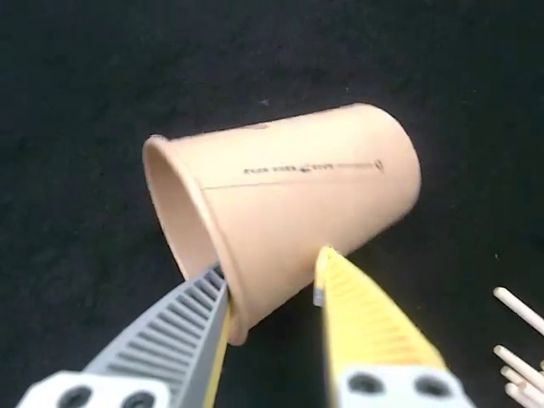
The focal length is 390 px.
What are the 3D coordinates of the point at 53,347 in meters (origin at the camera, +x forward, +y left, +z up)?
(0.156, 0.084, -0.059)

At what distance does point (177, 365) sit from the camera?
0.08 metres

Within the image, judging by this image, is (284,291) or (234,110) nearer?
(284,291)

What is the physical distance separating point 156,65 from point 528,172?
0.20 m

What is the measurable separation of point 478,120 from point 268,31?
119 mm

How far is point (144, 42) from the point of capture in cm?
19.0

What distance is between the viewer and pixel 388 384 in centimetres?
7.3

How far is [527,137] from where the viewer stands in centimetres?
20.5

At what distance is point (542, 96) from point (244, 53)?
0.17 m

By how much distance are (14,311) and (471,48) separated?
0.844 ft

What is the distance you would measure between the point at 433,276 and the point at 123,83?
0.17m

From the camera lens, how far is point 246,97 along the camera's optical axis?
0.19 metres

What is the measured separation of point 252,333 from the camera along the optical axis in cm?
16.7

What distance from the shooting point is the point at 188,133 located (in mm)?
182

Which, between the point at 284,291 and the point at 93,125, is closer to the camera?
the point at 284,291

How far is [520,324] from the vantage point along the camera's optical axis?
18.0 cm

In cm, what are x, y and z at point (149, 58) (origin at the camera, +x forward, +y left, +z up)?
(18.8, 5.5, 6.8)

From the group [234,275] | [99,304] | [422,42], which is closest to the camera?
[234,275]

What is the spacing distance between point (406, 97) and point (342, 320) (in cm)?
14.4

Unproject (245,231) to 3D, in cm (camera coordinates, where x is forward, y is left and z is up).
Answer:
(10.5, 0.5, -0.9)

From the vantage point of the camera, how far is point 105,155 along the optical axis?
0.17 metres

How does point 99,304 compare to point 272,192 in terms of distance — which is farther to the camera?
point 99,304

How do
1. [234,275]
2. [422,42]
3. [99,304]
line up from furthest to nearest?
1. [422,42]
2. [99,304]
3. [234,275]
